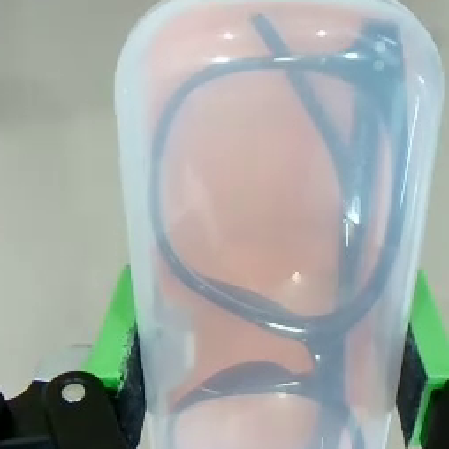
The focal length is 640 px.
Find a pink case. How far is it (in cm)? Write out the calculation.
Pixel: (278, 149)
Edges: (130, 256), (420, 247)
Span in the image = √((420 − 130)² + (256 − 247)²) = 290 px
Real span ≈ 5.6 cm
Depth = focal length × real span / span in the image = 640 × 5.6 / 290 = 12.4 cm
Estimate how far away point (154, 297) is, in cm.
12.2
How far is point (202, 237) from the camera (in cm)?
11.9
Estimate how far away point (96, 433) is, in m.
0.09
